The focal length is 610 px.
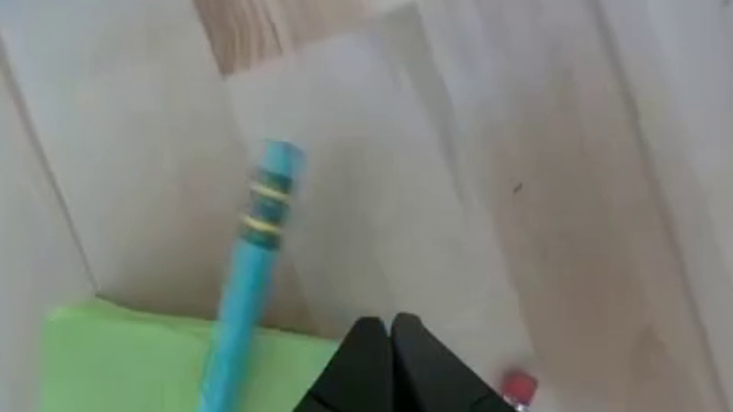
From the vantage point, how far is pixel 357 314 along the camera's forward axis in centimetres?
13.3

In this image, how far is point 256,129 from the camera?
5.19 inches

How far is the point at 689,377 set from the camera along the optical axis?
134 mm

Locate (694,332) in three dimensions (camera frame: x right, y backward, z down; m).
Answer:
(0.070, -0.134, 0.027)

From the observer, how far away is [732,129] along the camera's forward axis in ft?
0.44

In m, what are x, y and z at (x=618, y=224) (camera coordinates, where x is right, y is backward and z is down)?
(0.053, -0.134, 0.004)

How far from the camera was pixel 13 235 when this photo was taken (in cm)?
13.1

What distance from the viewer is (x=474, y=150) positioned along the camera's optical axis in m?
0.13

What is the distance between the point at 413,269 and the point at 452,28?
0.170 ft

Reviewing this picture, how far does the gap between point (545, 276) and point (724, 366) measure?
0.04 metres

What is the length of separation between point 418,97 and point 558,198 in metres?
0.04

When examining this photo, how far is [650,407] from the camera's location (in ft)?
0.44

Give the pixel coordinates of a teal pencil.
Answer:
(245, 267)

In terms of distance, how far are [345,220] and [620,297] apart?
0.200 ft

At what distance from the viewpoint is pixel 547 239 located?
13.3cm
